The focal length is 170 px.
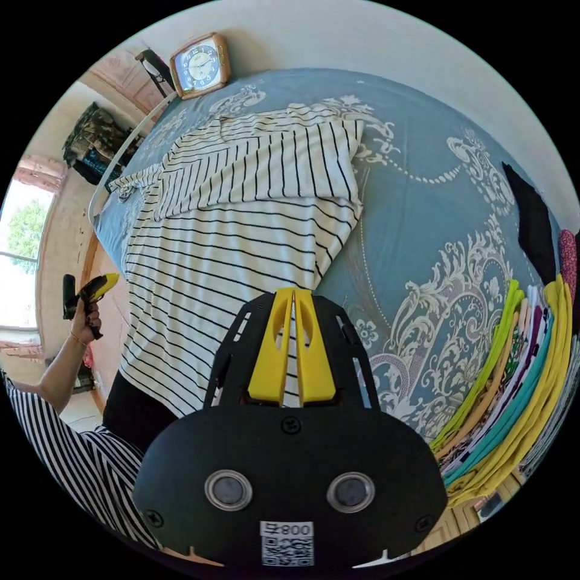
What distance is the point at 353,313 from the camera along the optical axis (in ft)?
0.84

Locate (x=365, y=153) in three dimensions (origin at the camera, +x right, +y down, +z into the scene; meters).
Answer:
(0.164, -0.303, 0.266)

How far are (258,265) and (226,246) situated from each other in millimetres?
84

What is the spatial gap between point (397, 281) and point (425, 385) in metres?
0.19

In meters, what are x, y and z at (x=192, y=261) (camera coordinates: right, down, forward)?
(-0.206, -0.070, 0.323)

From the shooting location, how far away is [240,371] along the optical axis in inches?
2.58

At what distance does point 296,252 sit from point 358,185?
18.3 cm

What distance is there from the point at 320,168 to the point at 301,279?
8.50 inches

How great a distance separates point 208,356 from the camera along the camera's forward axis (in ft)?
0.95

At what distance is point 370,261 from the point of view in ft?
0.84

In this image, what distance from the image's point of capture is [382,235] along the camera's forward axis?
0.25 meters

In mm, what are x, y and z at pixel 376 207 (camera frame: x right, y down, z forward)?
(156, -156, 258)

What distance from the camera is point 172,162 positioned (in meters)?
0.37

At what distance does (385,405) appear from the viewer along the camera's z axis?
230 mm

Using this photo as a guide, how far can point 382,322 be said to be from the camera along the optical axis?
9.70 inches

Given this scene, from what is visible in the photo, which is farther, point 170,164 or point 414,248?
point 170,164

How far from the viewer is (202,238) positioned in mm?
324

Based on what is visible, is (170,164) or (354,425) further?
(170,164)

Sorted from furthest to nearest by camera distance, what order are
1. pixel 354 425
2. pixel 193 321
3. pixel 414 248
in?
pixel 193 321 > pixel 414 248 > pixel 354 425

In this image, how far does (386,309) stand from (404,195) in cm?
22.0

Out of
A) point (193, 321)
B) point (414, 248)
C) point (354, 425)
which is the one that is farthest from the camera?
point (193, 321)

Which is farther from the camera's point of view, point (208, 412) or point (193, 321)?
point (193, 321)

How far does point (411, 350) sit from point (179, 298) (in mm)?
455
